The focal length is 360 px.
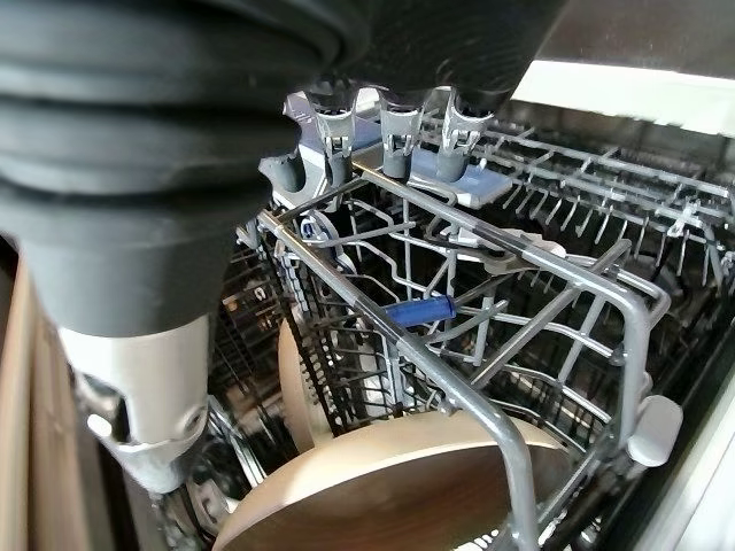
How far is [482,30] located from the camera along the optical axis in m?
0.079

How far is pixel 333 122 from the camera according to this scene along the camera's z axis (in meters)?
0.183

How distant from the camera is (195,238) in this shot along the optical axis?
0.062m

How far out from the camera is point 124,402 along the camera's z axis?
0.083 m

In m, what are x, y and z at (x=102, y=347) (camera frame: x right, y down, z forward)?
(-0.050, 0.011, 0.074)

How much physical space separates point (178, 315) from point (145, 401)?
2.6 centimetres

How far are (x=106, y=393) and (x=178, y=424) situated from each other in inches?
0.79

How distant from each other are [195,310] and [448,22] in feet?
0.261

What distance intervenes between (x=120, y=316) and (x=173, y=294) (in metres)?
0.010

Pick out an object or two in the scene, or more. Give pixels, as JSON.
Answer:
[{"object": "tan plate", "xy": [402, 488]}]

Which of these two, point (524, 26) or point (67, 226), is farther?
point (524, 26)

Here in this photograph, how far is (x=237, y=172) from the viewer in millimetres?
61

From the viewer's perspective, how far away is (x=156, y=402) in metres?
0.086

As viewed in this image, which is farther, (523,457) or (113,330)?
(523,457)

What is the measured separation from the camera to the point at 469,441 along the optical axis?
150 mm

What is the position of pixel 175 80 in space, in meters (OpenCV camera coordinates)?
(-0.022, -0.027, 0.046)

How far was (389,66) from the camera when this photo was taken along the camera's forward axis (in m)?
0.084
